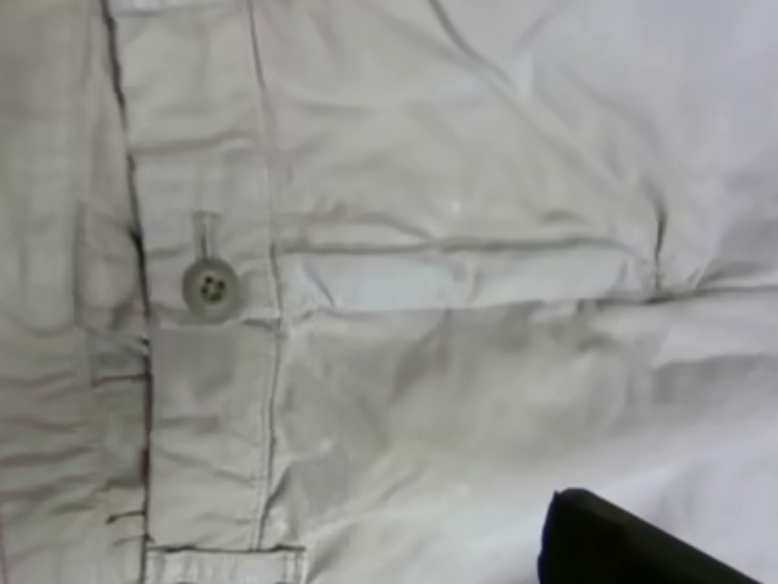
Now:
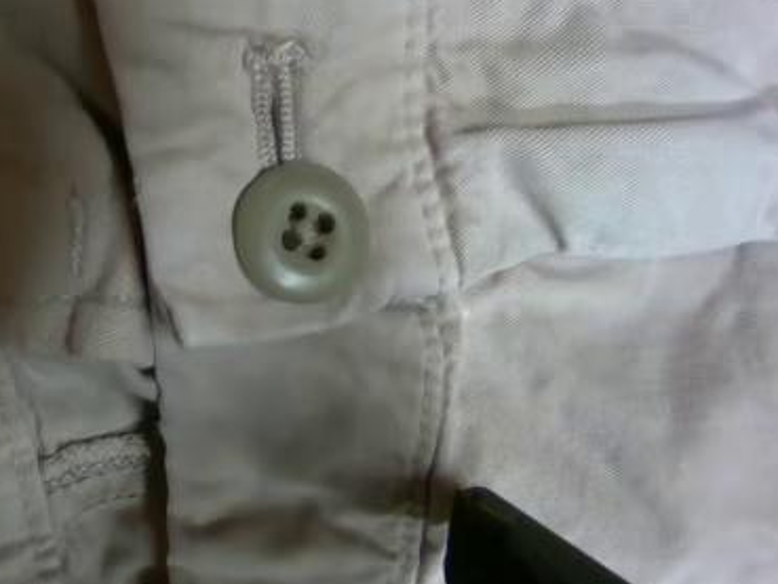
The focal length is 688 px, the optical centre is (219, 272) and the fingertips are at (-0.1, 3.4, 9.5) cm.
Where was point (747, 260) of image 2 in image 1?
[450, 318]
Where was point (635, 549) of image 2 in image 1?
[365, 449]
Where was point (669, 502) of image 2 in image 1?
[385, 428]
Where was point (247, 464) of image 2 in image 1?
[187, 391]
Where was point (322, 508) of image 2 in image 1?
[221, 418]
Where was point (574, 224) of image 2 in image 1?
[335, 293]
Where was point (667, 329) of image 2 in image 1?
[401, 348]
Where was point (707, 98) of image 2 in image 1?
[400, 242]
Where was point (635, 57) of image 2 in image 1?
[364, 224]
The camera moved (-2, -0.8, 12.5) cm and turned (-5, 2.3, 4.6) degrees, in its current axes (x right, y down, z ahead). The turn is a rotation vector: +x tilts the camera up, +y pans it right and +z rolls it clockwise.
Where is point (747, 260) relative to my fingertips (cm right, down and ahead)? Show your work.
In image 1: (450, 318)
Lens distortion: small
With the camera's turn undone = (450, 318) rotated by (5, -2.3, -4.6) degrees = (420, 240)
Shift in x = 420 − 747 = -327 px
Pixels from centre = 420 − 219 = 201 px
Depth = (focal length × move right − pixels from centre × move ahead) ÷ shift = (688 × (-2) − 201 × 12.5) ÷ (-327) = (-1376 − 2512.5) ÷ (-327) = -3888.5 ÷ (-327) = 11.9 cm
Right of the camera ≈ 9.3 cm
Down from the camera ≈ -0.2 cm
Offset = (right, down, depth) − fingertips = (9.3, -0.2, 11.9) − (-0.1, 3.4, 9.5) = (9.4, -3.6, 2.4) cm
If I closed now, would that point be between the fingertips? no
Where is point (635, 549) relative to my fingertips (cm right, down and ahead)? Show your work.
In image 1: (365, 449)
Lens distortion: small
With the camera's turn undone = (365, 449) rotated by (5, -2.3, -4.6) degrees = (345, 374)
Shift in x = 345 − 635 = -290 px
Pixels from centre = 345 − 219 = 126 px
Depth = (focal length × move right − pixels from centre × move ahead) ÷ shift = (688 × (-2) − 126 × 12.5) ÷ (-290) = (-1376 − 1575) ÷ (-290) = -2951 ÷ (-290) = 10.2 cm
Right of the camera ≈ 6.3 cm
Down from the camera ≈ 4.2 cm
Offset = (right, down, depth) − fingertips = (6.3, 4.2, 10.2) − (-0.1, 3.4, 9.5) = (6.4, 0.8, 0.7) cm
If I closed now, would that point be between the fingertips? no
